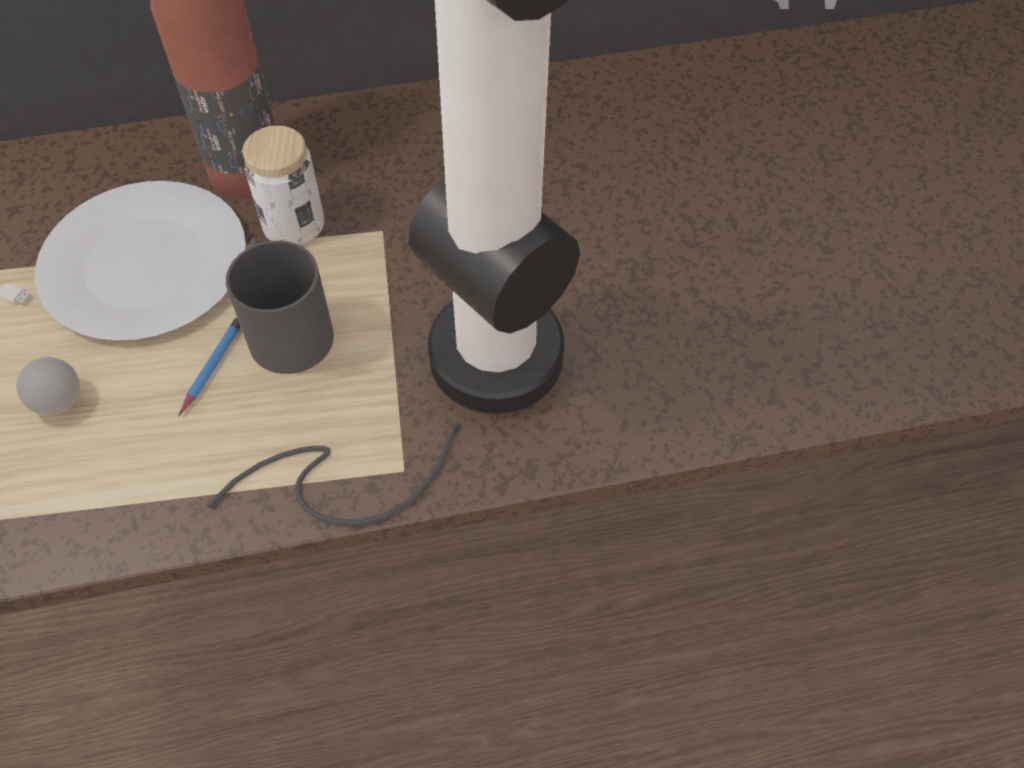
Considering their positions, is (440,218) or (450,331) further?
(450,331)

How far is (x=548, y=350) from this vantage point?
102.6 cm

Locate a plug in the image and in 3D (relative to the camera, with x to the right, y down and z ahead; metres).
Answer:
(14, 293), at (-0.525, -0.095, 1.097)

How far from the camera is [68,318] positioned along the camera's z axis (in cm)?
107.4

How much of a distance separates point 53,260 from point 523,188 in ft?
1.93

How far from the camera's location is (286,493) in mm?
979

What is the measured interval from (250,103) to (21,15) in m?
0.38

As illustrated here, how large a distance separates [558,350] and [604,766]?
1.00m

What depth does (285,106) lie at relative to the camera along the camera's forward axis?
1.27 meters

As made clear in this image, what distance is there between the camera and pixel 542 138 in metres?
0.80

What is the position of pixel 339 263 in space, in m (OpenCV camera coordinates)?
(-0.188, -0.131, 1.132)

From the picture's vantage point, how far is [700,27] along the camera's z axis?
1.48m

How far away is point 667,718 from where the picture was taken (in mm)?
1800

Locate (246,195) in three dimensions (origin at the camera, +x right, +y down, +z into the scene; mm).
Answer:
(-302, -214, 1181)

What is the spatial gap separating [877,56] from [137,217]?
3.031 ft

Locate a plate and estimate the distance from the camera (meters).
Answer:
[138,260], 1.129 meters

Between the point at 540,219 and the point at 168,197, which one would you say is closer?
the point at 540,219

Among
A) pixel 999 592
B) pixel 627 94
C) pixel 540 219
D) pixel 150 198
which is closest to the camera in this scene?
pixel 540 219

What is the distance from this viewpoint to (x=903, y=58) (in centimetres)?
131.6
